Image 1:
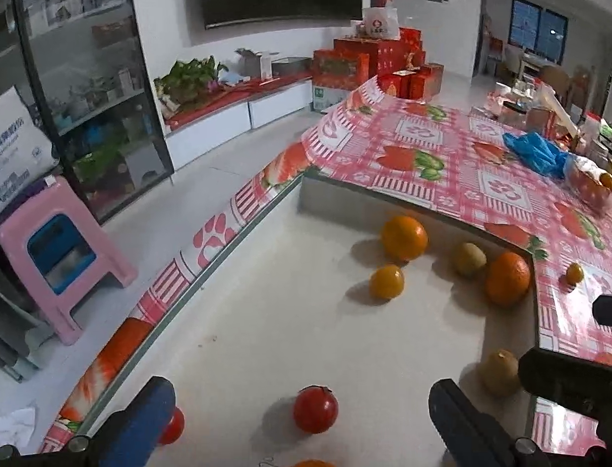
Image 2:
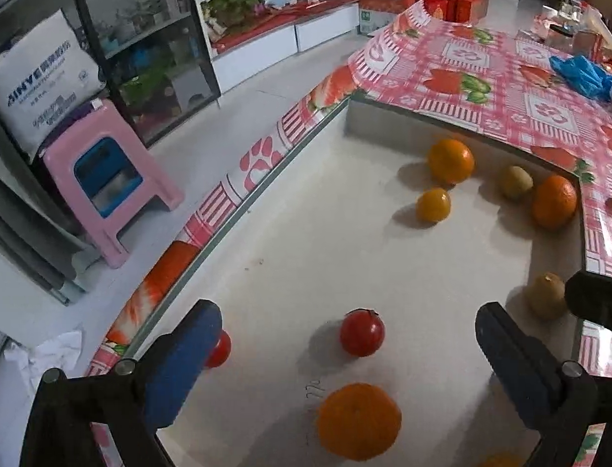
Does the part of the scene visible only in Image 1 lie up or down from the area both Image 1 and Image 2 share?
up
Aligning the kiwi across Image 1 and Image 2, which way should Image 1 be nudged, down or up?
up
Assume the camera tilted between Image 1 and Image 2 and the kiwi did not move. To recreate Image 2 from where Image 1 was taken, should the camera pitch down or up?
down
